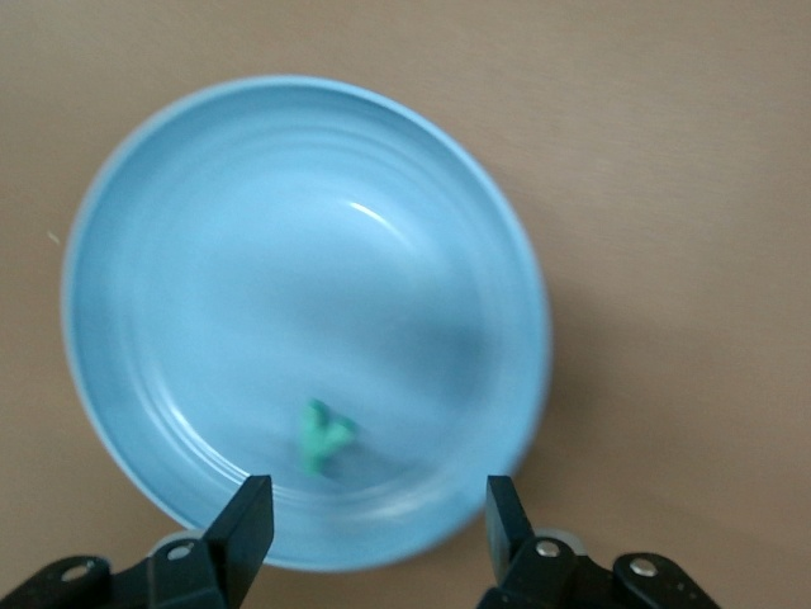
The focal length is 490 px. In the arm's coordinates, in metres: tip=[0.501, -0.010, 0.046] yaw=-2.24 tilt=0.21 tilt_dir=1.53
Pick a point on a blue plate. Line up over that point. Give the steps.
Blue plate: pixel (254, 229)
Where the gripper would land: (404, 430)
Error right in the image ≈ -0.063 m
Error up in the image ≈ 0.086 m
Image right, in the arm's axes = (cos(yaw), sin(yaw)) = (cos(-2.24), sin(-2.24)) = (-0.620, -0.784)
Image up, in the arm's axes = (-sin(yaw), cos(yaw)) = (0.784, -0.620)
Move = error right × image right + error up × image up = -0.063 × (-0.620, -0.784) + 0.086 × (0.784, -0.620) = (0.106, -0.004) m
Target = tip + move = (0.501, -0.010) + (0.106, -0.004) = (0.607, -0.014) m
Distance to move = √(0.106² + (-0.004)²) = 0.106 m
Already lined up (within 0.02 m)? 0.106 ≥ 0.02, so no
